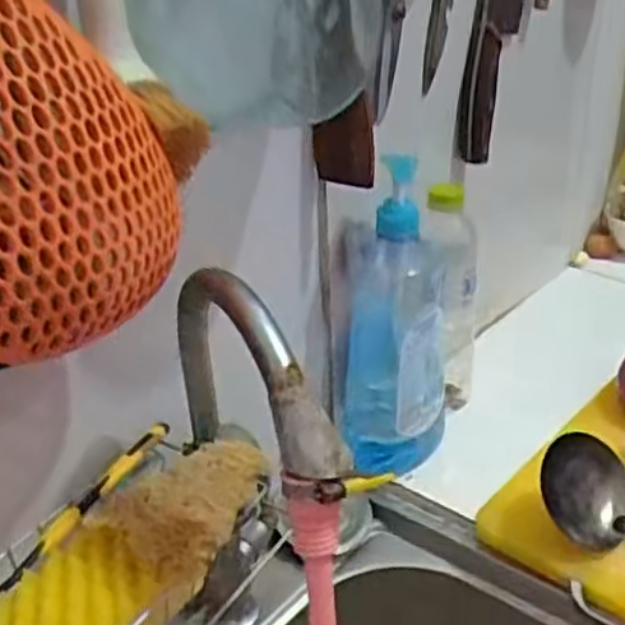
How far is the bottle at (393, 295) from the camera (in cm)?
69.7
